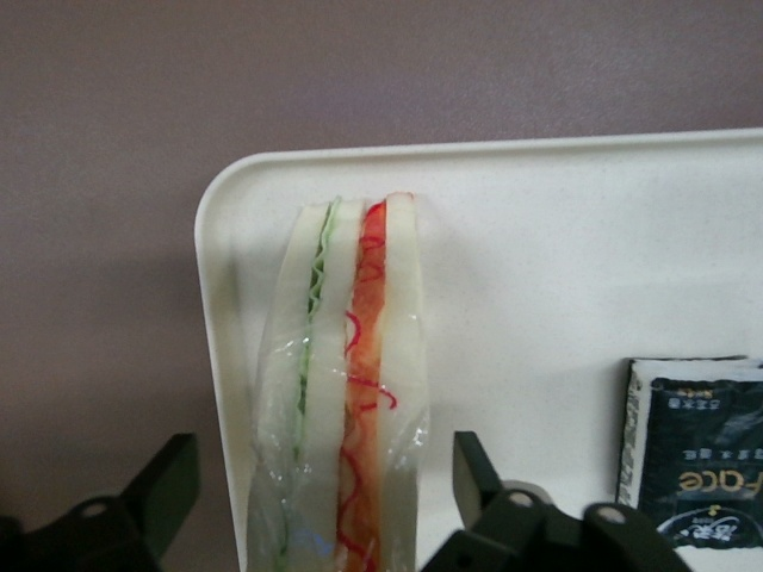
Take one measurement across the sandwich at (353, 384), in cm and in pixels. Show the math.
True size ~ 5.3 cm
Opposite edges: (257, 377), (427, 390)
Apparent size = sqrt((427 - 257)**2 + (390 - 377)**2) = 170 px
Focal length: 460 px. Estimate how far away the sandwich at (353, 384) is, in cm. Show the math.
Depth = focal length * true size / apparent size = 460 * 5.3 / 170 = 14.3 cm
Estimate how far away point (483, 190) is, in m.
0.189
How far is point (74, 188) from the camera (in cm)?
20.3
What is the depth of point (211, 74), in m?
0.189
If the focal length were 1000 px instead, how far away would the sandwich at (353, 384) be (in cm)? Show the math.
Depth = focal length * true size / apparent size = 1000 * 5.3 / 170 = 31.2 cm
